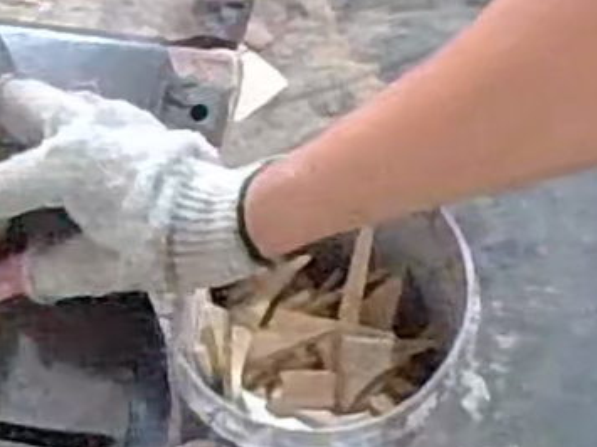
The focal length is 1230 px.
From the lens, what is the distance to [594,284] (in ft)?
4.617

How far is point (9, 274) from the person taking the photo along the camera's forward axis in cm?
58.1

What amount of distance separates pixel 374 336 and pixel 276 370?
0.330ft

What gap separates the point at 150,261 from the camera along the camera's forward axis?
0.554m

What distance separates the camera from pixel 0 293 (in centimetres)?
58.0

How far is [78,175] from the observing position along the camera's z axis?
1.806 ft

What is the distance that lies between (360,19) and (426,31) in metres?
0.085

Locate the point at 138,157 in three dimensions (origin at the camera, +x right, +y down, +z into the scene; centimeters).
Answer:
(-7.2, -3.0, 55.9)

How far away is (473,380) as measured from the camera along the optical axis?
1.370m

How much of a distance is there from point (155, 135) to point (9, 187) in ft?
0.234

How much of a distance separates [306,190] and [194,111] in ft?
0.571

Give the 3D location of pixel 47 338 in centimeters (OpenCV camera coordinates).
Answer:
(-11.7, 5.4, 57.6)

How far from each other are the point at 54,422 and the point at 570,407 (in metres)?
0.911

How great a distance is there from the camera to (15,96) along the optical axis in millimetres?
576

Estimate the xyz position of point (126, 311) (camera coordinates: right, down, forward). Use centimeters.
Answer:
(-8.0, 4.1, 57.7)

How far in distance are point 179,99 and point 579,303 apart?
0.848 metres

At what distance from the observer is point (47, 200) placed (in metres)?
0.561

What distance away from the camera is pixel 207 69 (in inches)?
27.97
